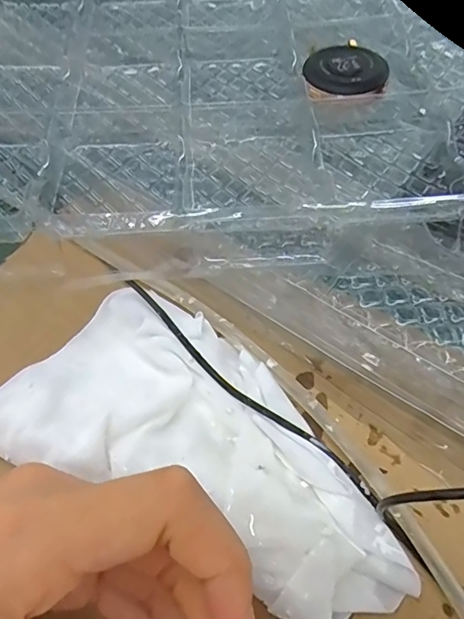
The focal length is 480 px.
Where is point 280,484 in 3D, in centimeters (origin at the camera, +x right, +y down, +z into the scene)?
(1.7, 6.2, 16.9)

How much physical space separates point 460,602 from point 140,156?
0.215m

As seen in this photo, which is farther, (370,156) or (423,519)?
(370,156)

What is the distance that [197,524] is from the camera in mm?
113

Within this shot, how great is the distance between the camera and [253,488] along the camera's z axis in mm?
167

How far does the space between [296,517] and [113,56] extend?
10.11 inches

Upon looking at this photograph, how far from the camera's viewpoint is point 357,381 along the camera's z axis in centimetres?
20.7

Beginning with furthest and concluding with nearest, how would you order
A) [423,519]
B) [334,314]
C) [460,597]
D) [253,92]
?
[253,92], [334,314], [423,519], [460,597]

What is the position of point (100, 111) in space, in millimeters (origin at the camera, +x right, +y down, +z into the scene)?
(-67, -100, 242)

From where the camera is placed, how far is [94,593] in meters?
0.147

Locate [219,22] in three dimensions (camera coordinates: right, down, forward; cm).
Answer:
(-0.8, -17.4, 29.1)

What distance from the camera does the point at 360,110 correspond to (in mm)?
234

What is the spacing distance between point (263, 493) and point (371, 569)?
1.72 inches

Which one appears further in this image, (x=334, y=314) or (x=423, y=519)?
(x=334, y=314)

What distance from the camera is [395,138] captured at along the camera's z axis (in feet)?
0.741

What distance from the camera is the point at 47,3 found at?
0.307 metres

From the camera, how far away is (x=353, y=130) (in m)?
0.228

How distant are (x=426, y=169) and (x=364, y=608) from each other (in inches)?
6.97

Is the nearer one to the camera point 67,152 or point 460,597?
point 460,597

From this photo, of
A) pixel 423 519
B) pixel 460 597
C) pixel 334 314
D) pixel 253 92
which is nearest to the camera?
pixel 460 597

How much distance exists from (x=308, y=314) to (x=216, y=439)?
7.1 centimetres

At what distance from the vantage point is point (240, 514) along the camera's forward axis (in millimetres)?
162

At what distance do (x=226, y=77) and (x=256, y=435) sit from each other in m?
0.192
